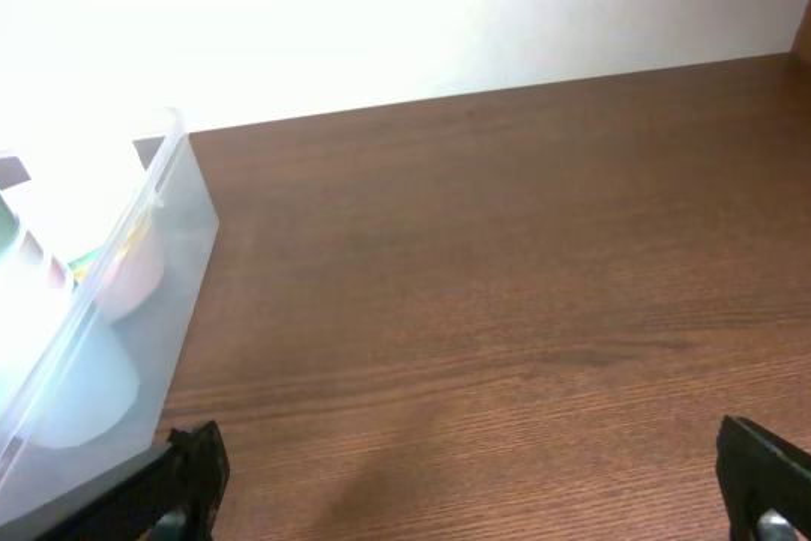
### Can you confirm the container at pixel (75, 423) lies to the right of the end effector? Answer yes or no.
no

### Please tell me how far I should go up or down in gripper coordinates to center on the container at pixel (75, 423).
down by 7.6 cm

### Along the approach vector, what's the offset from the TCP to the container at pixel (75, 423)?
8.9 cm

